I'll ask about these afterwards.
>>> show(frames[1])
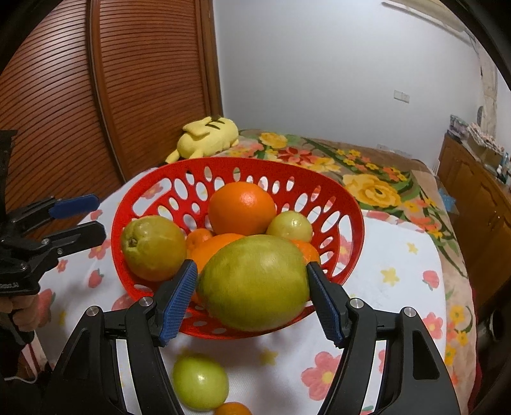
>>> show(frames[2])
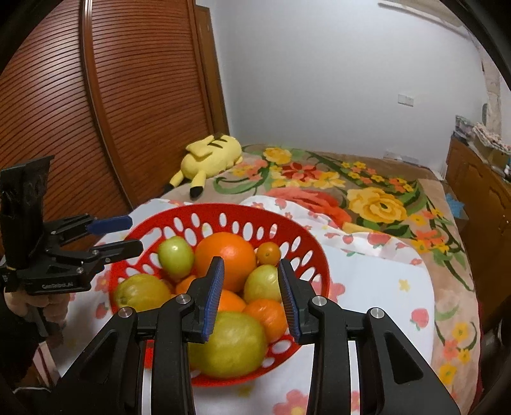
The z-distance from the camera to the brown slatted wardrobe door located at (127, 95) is 25 in.
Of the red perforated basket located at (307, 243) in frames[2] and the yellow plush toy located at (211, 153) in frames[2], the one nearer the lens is the red perforated basket.
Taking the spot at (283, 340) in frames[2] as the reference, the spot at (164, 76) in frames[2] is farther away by 25 in.
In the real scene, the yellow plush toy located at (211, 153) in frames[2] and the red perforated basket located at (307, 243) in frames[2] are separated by 36 in, point to point.
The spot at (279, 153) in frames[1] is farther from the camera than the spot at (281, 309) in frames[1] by 41 in.
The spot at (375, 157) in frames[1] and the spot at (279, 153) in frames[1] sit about 25 in from each other.
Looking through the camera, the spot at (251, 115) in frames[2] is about 80 in away.
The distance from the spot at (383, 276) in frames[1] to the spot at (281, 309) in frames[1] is 8 in.
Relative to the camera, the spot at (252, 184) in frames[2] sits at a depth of 41 in.
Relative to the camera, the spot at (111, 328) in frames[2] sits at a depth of 2 in.
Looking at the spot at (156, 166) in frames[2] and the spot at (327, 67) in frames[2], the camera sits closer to the spot at (156, 166) in frames[2].
